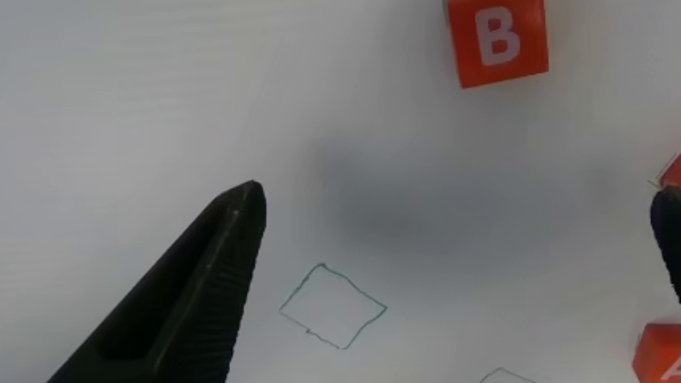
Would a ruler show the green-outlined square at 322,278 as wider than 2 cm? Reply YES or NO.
YES
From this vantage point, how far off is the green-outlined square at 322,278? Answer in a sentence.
The depth at the green-outlined square at 322,278 is 23.1 cm.
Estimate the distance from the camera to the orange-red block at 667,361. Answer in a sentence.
Relative to the camera, the orange-red block at 667,361 sits at a depth of 24.0 cm.
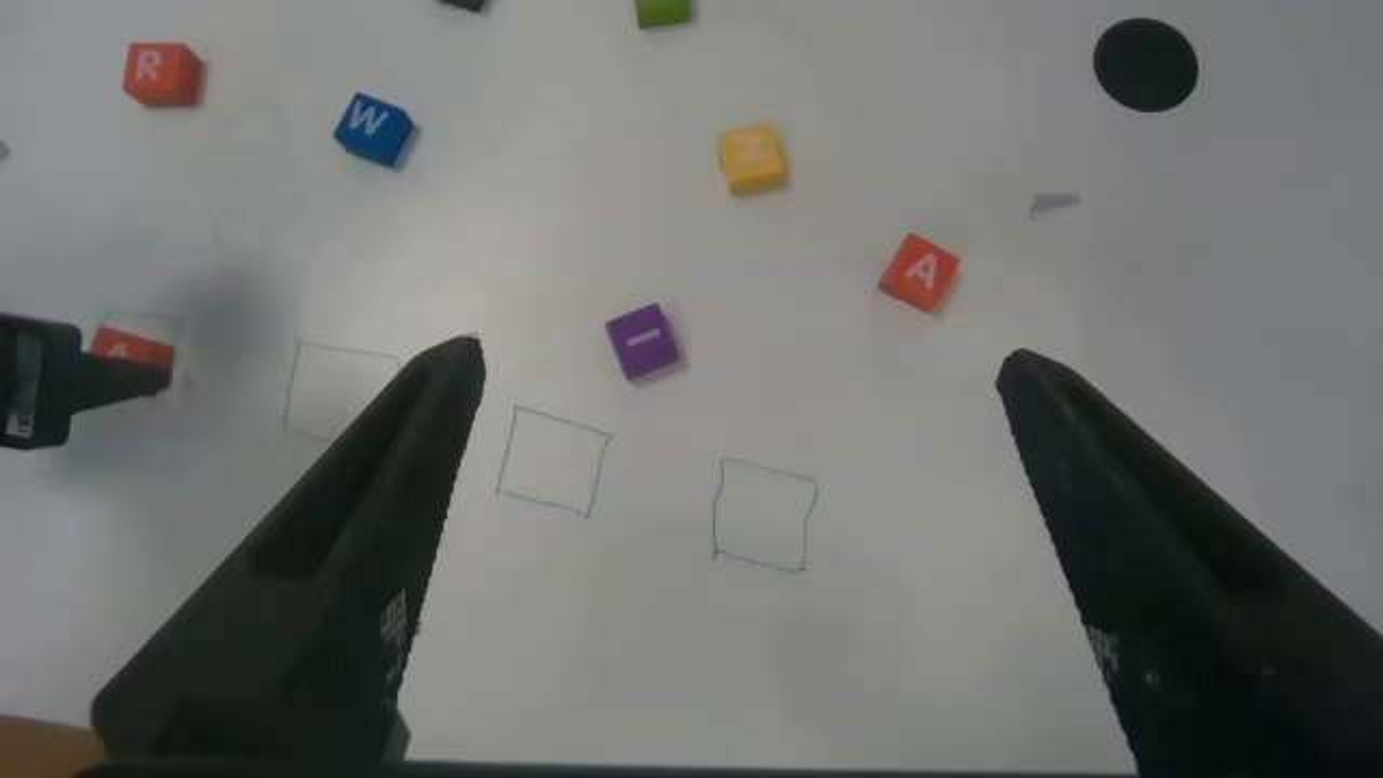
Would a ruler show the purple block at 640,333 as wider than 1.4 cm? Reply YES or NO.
YES
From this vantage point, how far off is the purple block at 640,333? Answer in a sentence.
The depth at the purple block at 640,333 is 35.7 cm.
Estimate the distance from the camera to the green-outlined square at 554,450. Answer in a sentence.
Relative to the camera, the green-outlined square at 554,450 sits at a depth of 36.3 cm.
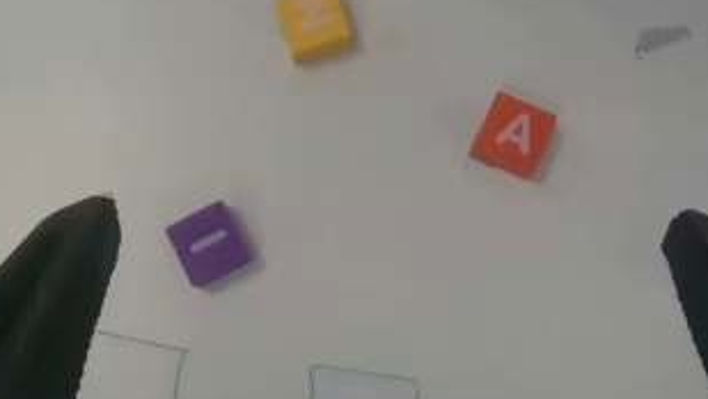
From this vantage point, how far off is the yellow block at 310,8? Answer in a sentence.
The depth at the yellow block at 310,8 is 35.0 cm.
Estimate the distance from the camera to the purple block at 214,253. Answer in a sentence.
Relative to the camera, the purple block at 214,253 sits at a depth of 33.9 cm.
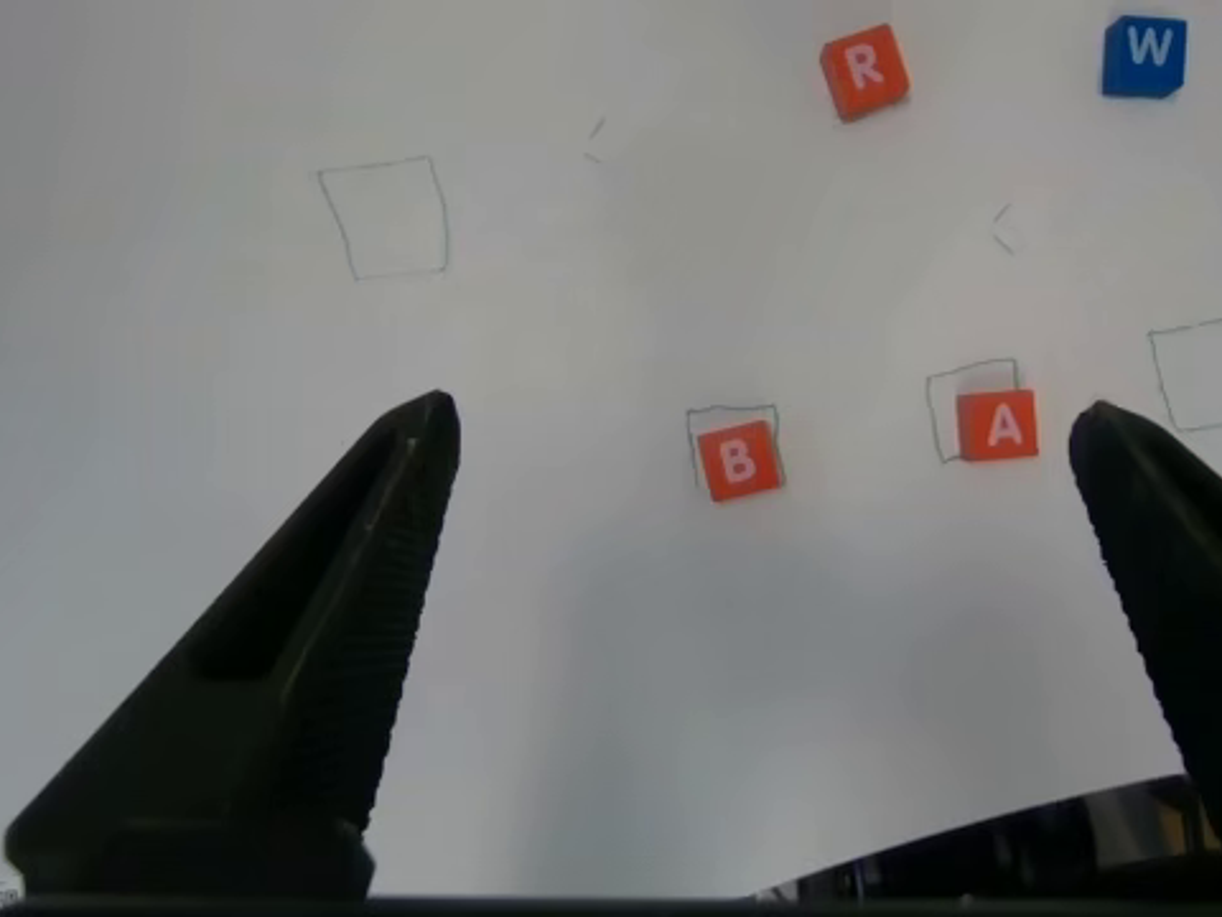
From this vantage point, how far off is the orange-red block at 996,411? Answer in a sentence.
The depth at the orange-red block at 996,411 is 35.6 cm.
